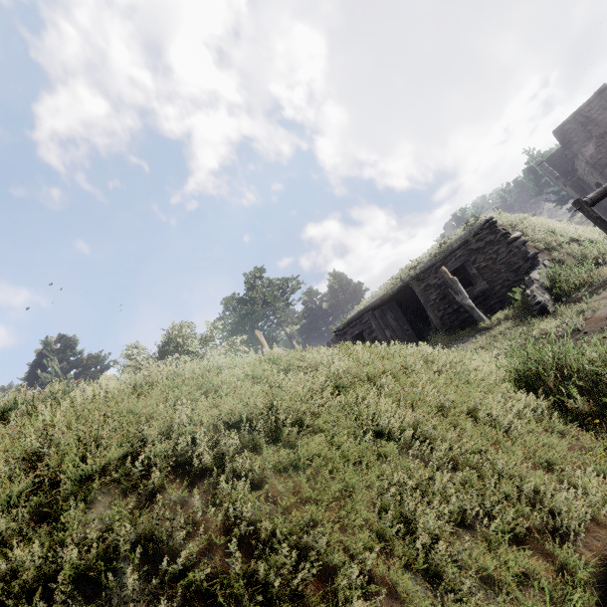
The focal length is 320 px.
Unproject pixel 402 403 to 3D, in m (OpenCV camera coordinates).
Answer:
(1.04, 1.06, 3.35)

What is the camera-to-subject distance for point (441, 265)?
12.0 meters

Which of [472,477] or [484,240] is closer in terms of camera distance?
[472,477]

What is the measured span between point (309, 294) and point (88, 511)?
53.9 metres

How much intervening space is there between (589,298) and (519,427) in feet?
18.2

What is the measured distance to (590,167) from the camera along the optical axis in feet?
68.7

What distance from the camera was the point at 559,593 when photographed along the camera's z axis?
1.78m

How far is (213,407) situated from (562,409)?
3.97 m

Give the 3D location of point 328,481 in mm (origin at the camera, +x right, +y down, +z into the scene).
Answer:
(178, 1270, 2260)

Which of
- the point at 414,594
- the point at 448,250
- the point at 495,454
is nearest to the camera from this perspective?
the point at 414,594

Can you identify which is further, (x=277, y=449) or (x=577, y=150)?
(x=577, y=150)

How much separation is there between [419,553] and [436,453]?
840 millimetres

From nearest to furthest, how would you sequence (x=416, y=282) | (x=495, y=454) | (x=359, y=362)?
(x=495, y=454) < (x=359, y=362) < (x=416, y=282)

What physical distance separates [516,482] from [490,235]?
1003cm

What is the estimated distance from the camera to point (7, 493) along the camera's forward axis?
5.31ft

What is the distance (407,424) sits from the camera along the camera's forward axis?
2.94 meters

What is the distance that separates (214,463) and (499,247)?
11162mm

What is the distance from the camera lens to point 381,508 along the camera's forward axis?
214cm

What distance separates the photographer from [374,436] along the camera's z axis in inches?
106

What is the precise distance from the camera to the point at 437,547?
1992mm

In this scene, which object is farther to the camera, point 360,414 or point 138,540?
point 360,414

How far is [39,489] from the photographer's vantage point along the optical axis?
181 centimetres

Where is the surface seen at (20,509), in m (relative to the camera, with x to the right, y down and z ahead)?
(-1.56, 1.14, 1.71)
